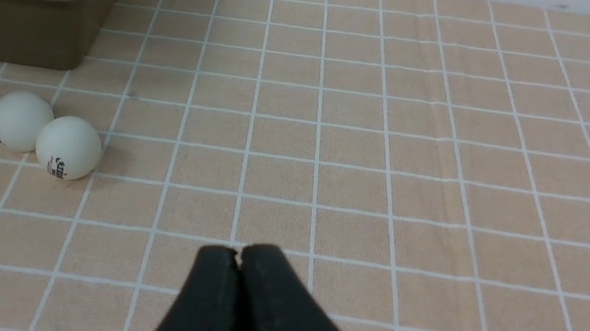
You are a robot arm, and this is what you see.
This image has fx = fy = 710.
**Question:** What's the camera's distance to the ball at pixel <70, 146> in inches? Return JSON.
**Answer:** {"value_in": 17.2}

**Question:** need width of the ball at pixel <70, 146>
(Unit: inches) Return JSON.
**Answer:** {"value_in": 1.5}

